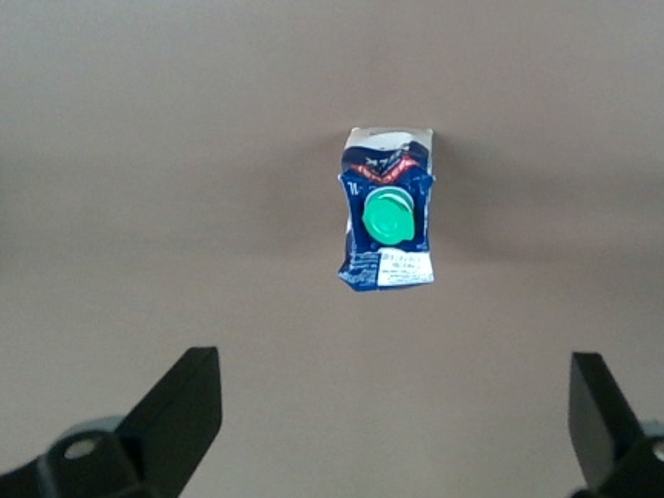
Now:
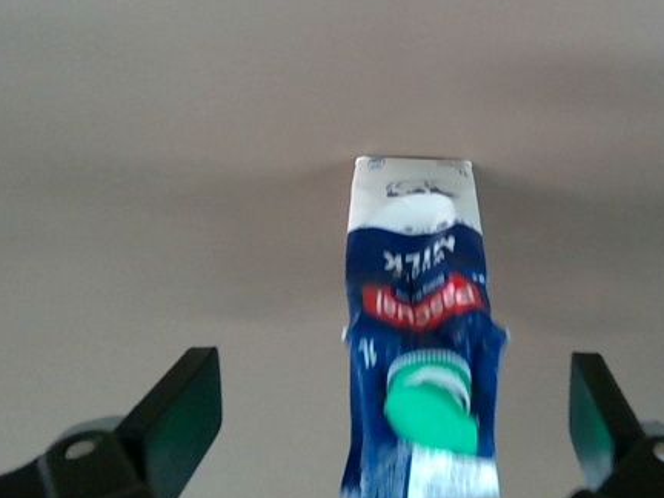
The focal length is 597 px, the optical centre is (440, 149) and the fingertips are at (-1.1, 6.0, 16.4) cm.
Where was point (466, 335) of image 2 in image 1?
[411, 183]
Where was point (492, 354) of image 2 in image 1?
[427, 190]
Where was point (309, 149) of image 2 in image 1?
[316, 124]
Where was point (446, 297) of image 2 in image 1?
[400, 166]
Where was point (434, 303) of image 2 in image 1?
[393, 171]
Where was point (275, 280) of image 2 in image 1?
[292, 224]
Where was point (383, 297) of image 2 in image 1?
[363, 168]
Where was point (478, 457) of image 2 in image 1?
[419, 249]
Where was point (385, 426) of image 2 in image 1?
[363, 230]
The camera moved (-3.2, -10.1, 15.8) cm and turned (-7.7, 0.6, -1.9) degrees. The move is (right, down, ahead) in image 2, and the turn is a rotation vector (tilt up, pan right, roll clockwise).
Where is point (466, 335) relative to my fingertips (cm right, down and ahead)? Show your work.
Match in image 1: (411, 183)
Lens distortion: small
With the camera's turn undone = (411, 183) rotated by (7.7, -0.6, 1.9) degrees = (405, 102)
Disparity in y = 102 - 335 = -233 px
Pixels from centre = 102 - 149 = -47 px
Depth = (focal length * move down - pixels from centre * move ahead) / disparity = (597 * (-10.1) - (-47) * 15.8) / (-233) = (-6029.7 - (-742.6)) / (-233) = -5287.1 / (-233) = 22.7 cm
Right of the camera = (x - centre x) * depth / focal length = (466 - 440) * 22.7 / 597 = 1.0 cm
Down from the camera = (y - centre y) * depth / focal length = (335 - 149) * 22.7 / 597 = 7.1 cm
Offset = (right, down, depth) - fingertips = (1.0, 7.1, 22.7) - (-1.1, 6.0, 16.4) = (2.1, 1.1, 6.3) cm
Between the fingers? no
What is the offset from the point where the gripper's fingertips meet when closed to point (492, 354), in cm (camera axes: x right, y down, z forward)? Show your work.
Match in image 1: (427, 190)
Lens distortion: small
With the camera's turn undone = (427, 190) rotated by (7.7, -0.6, 1.9) degrees = (421, 109)
Disparity in y = 109 - 354 = -245 px
Pixels from centre = 109 - 149 = -40 px
Depth = (focal length * move down - pixels from centre * move ahead) / disparity = (597 * (-10.1) - (-40) * 15.8) / (-245) = (-6029.7 - (-632)) / (-245) = -5397.7 / (-245) = 22.0 cm
Right of the camera = (x - centre x) * depth / focal length = (492 - 440) * 22.0 / 597 = 1.9 cm
Down from the camera = (y - centre y) * depth / focal length = (354 - 149) * 22.0 / 597 = 7.6 cm
Offset = (right, down, depth) - fingertips = (1.9, 7.6, 22.0) - (-1.1, 6.0, 16.4) = (3.0, 1.6, 5.6) cm
Between the fingers? no
